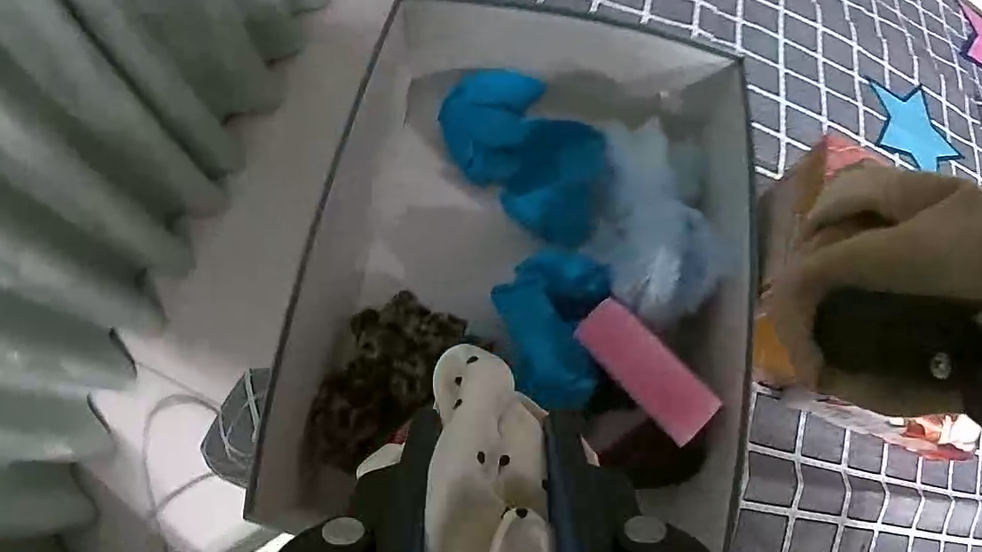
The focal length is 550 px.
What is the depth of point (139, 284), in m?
0.824
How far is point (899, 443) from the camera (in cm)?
28.3
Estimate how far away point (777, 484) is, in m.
0.286
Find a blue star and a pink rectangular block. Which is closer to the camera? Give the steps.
Blue star: at (910, 131), depth ≈ 37.7 cm
Pink rectangular block: at (624, 348), depth ≈ 22.4 cm
Compare the depths: 22.4 < 37.7
Closer to the camera: pink rectangular block
